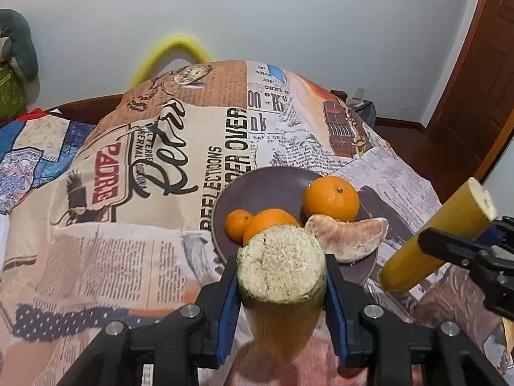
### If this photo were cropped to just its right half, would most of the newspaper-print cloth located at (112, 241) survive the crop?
no

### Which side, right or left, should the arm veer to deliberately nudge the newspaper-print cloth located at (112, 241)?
left

